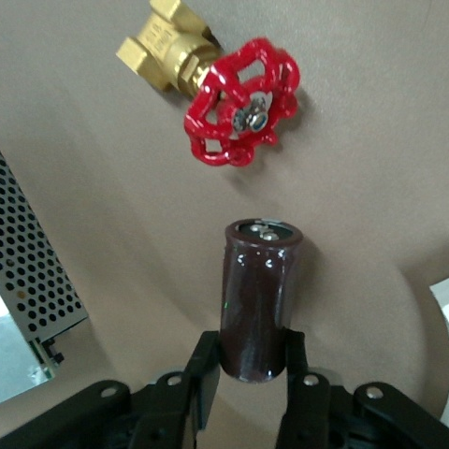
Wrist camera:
gripper aperture needed for the dark brown cylindrical capacitor in millimetres?
28mm.
Need the dark brown cylindrical capacitor's length. Answer in millimetres.
67mm.
Can you tell me whether the perforated metal box or the red-handled brass valve is closer to the camera?
The red-handled brass valve.
The dark brown cylindrical capacitor is how far from the camera in millimetres?
142mm.
